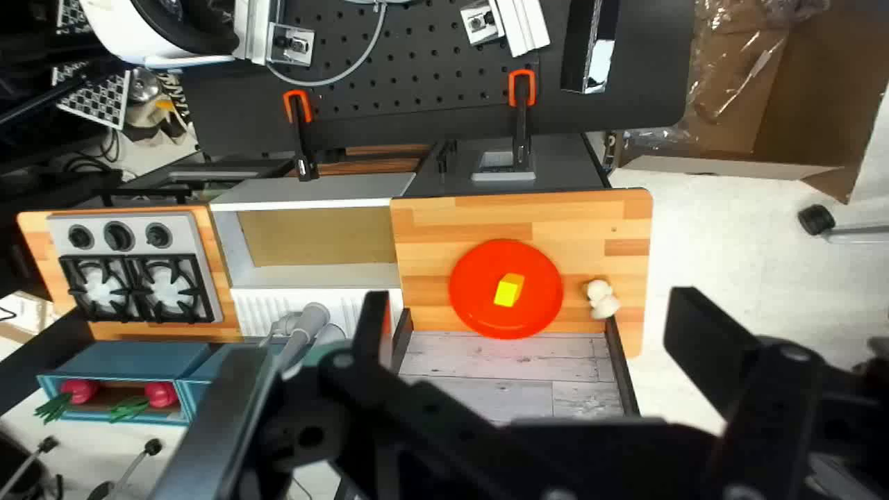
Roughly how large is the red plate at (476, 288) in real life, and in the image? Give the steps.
True size ≈ 18.8 cm
Edge pixels: (448, 289), (563, 289)
Apparent size = 563 − 448 = 115 px
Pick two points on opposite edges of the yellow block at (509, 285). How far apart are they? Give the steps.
True size ≈ 5.6 cm
Edge pixels: (504, 306), (513, 273)
Apparent size = √((513 − 504)² + (306 − 273)²) = 34 px
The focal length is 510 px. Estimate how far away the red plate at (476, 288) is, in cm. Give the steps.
Depth = focal length × true size / apparent size = 510 × 18.8 / 115 = 83.4 cm
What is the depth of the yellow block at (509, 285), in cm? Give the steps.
Depth = focal length × true size / apparent size = 510 × 5.6 / 34 = 84.0 cm
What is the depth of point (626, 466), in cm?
8.6
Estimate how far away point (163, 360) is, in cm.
98.1
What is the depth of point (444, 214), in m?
0.815
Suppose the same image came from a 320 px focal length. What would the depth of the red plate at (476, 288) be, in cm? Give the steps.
Depth = focal length × true size / apparent size = 320 × 18.8 / 115 = 52.3 cm
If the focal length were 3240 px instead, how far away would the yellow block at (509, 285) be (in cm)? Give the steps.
Depth = focal length × true size / apparent size = 3240 × 5.6 / 34 = 533.6 cm
